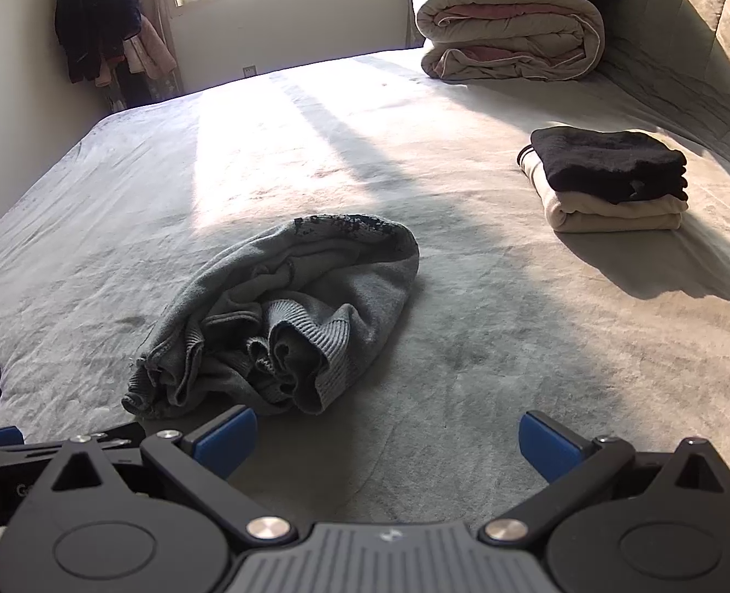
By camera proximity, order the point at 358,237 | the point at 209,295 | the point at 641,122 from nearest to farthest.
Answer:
the point at 209,295, the point at 358,237, the point at 641,122

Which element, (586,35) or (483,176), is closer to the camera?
(483,176)

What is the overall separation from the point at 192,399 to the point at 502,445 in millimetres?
237

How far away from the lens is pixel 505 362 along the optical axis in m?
0.31

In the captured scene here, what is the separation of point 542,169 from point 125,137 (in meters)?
1.29

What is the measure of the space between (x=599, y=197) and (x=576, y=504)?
41.7 centimetres

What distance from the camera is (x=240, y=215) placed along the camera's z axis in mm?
552

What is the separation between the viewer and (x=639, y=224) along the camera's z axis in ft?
1.28

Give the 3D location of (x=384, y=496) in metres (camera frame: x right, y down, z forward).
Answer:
(0.012, 0.132, 0.247)

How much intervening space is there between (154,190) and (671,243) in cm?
84.9

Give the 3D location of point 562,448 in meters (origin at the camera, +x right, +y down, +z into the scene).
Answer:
(0.053, 0.040, 0.094)

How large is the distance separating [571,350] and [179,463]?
0.31m

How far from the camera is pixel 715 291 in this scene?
0.31 m

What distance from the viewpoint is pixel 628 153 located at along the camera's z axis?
386 mm

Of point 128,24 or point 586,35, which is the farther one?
point 128,24

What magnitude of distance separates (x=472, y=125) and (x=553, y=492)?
713 millimetres

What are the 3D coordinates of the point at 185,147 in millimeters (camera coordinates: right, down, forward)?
(-432, -358, 862)

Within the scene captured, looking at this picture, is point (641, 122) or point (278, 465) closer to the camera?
point (278, 465)

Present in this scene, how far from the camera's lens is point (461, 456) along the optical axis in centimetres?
25.8

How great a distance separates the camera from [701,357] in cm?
26.3

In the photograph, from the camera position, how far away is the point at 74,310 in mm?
465

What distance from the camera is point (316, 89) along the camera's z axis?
101.9cm

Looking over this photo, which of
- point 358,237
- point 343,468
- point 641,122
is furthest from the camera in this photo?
point 641,122
